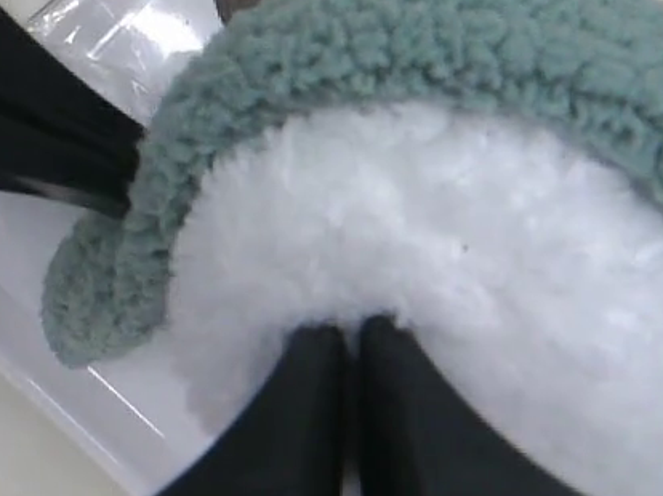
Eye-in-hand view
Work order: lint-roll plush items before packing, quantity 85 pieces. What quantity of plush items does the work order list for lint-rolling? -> The work order lists 85 pieces.
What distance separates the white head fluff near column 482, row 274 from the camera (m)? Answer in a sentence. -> In this image, the depth of the white head fluff near column 482, row 274 is roughly 0.114 metres.
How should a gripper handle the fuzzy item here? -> Gently, without tugging on the pile.
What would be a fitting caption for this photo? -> Gripper close to a green and white plush
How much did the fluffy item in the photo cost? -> The photo can't show what it cost, so I can't tell.
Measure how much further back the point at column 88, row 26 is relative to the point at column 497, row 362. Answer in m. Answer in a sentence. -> Subtracting the depth of the point at column 497, row 362 from that of the point at column 88, row 26 gives 0.177 metres.
